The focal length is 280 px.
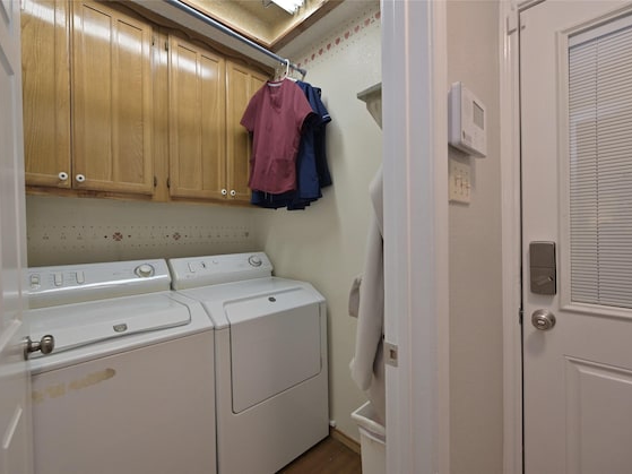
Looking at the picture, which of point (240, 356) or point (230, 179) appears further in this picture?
point (230, 179)

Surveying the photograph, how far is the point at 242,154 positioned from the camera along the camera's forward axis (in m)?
2.01

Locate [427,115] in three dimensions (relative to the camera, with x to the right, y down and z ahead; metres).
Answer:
(0.27, -0.29, 0.67)

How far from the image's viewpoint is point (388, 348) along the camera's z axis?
2.43ft

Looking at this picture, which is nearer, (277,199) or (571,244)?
(571,244)

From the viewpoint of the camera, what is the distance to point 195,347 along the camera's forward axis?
1233 mm

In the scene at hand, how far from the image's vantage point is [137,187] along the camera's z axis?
5.09 ft

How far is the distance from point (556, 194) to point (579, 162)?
0.12m

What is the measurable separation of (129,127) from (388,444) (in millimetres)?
1853

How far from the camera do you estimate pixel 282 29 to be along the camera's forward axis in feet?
6.76

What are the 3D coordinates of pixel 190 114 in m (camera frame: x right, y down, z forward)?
(-0.79, -0.77, 1.74)

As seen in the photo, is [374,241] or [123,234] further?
[123,234]

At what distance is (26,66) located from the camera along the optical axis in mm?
1210

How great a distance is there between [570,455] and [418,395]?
84 cm

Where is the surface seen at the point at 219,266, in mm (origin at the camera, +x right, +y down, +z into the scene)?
(-660, 202, 1910)

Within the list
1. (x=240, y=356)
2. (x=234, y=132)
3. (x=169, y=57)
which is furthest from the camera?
(x=234, y=132)

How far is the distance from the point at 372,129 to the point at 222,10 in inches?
52.7

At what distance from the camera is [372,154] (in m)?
1.66

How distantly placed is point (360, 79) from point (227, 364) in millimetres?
1758

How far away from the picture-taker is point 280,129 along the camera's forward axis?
1715 millimetres

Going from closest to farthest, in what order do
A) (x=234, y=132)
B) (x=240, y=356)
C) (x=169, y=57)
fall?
(x=240, y=356) < (x=169, y=57) < (x=234, y=132)

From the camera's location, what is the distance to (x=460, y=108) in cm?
72

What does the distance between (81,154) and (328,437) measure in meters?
2.18
